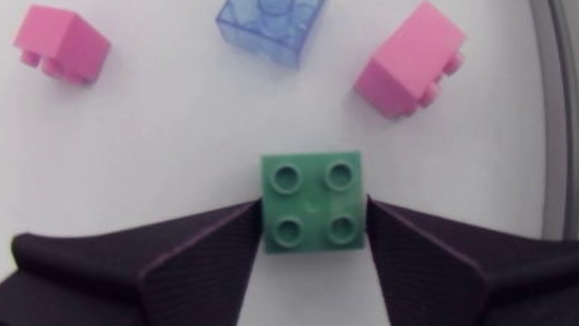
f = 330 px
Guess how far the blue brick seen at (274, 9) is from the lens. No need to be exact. 0.10 m
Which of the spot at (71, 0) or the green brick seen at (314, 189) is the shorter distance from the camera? the green brick seen at (314, 189)
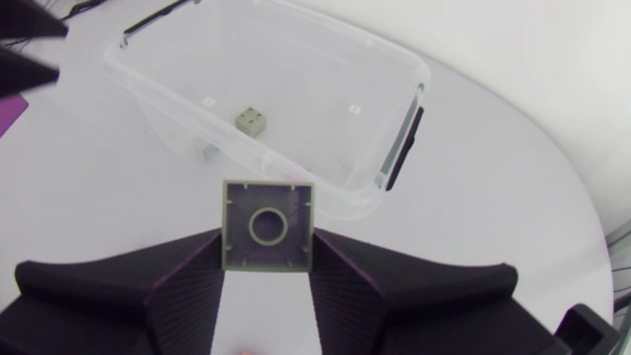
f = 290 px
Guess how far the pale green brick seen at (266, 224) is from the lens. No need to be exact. 0.10 m
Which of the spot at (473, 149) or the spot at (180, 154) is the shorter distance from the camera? the spot at (180, 154)
